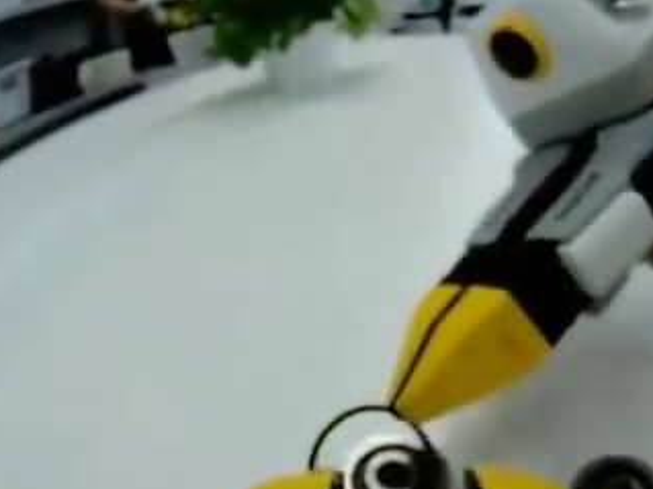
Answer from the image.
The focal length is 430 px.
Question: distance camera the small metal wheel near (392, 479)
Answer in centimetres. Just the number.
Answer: 13.5

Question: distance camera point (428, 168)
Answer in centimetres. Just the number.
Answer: 40.5

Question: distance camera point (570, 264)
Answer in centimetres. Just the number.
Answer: 11.0

